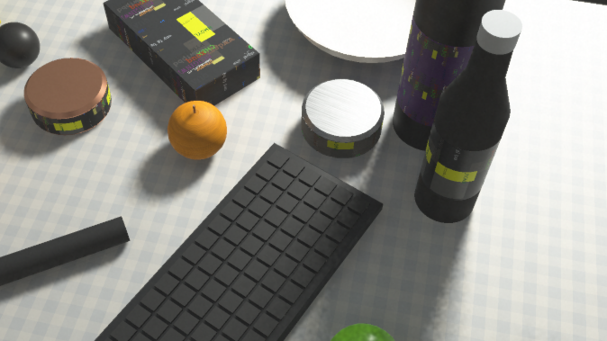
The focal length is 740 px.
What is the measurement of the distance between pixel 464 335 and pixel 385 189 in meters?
0.17

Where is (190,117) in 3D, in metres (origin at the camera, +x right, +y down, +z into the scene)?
(-0.110, -0.052, 0.721)

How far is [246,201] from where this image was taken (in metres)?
0.71

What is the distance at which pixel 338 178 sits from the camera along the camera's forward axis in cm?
73.5

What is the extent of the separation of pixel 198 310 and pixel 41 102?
283mm

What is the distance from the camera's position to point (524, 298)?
67.7 centimetres

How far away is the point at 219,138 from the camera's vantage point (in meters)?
0.73

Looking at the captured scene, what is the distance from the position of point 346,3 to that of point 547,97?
0.853 ft

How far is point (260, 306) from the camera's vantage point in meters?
0.65

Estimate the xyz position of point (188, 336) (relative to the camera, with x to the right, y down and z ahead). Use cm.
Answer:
(-9.8, 14.2, 63.0)

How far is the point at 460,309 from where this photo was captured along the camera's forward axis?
668 millimetres

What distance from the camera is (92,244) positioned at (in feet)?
2.21

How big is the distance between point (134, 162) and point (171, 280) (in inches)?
6.05

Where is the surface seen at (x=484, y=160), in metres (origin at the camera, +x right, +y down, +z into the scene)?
(0.157, -0.009, 0.646)

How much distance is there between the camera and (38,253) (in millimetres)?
661

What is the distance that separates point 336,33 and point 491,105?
312 millimetres

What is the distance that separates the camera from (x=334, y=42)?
0.86 metres
